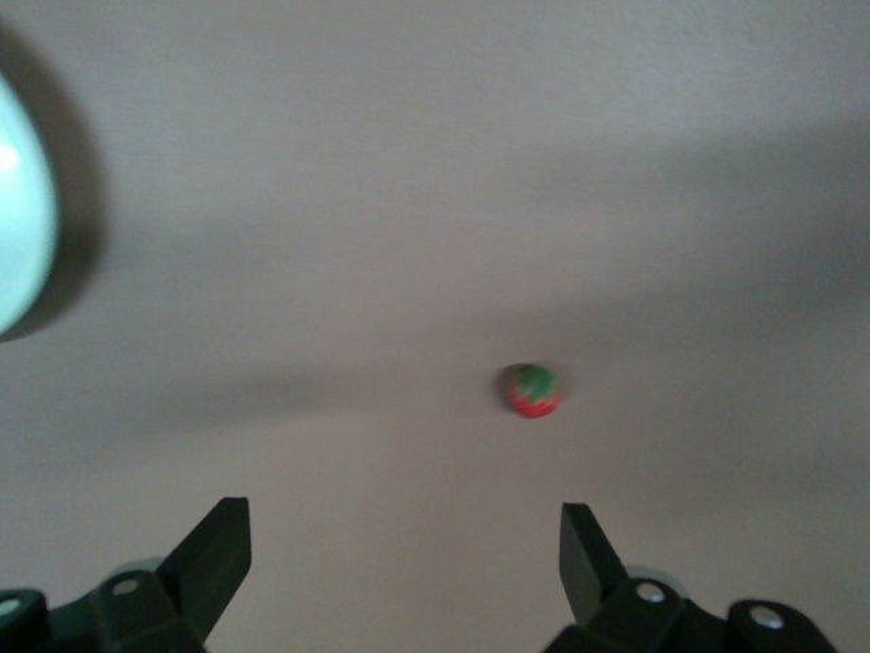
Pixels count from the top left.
For the next grasp on the pale mint plate at column 29, row 197, shift left or shift right? Tell me briefly.
Left.
Forward distance along the approach axis, fingertips to the pale mint plate at column 29, row 197 in inches? Answer in a sentence.
The pale mint plate at column 29, row 197 is 5.1 inches ahead.
What's the vertical misalignment between the gripper heading and the pale mint plate at column 29, row 197, seen in the wrist cam in inches? Tell me briefly.
Shift 4.9 inches up to line up.
